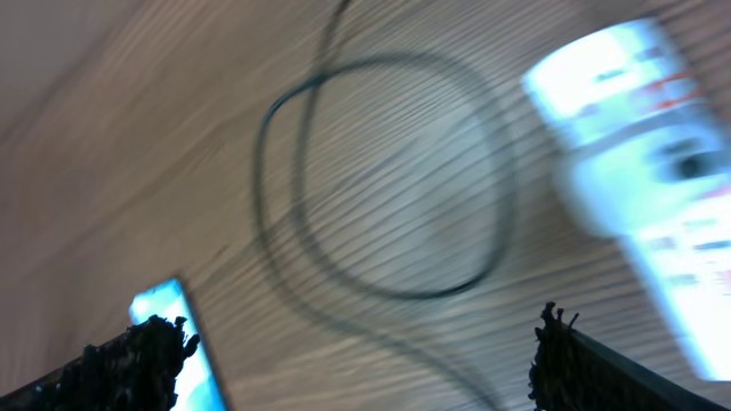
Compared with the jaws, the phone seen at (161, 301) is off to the left.
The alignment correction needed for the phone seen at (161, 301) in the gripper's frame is 20cm left and 17cm down.
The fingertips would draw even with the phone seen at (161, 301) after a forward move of 22cm.
